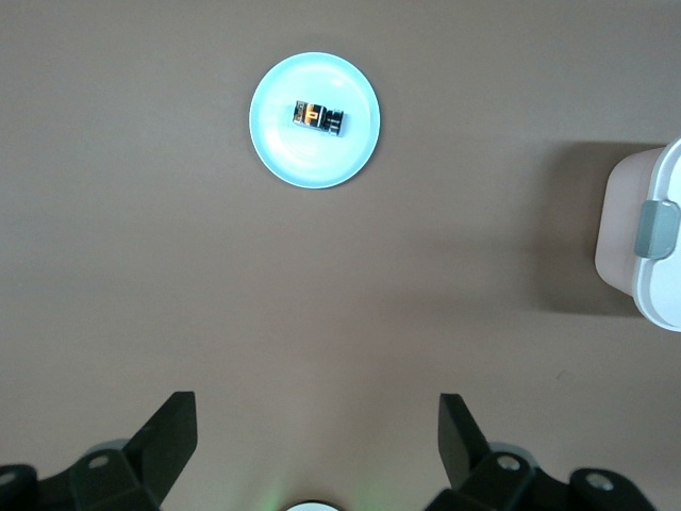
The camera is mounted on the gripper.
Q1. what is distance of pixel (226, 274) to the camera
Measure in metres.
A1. roughly 0.64 metres

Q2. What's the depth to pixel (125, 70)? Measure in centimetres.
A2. roughly 59 centimetres

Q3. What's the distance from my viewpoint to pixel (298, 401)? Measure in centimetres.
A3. roughly 68 centimetres

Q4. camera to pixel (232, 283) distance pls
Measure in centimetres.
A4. roughly 65 centimetres

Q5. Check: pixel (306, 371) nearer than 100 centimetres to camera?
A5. yes

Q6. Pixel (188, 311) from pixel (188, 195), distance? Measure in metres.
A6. roughly 0.18 metres

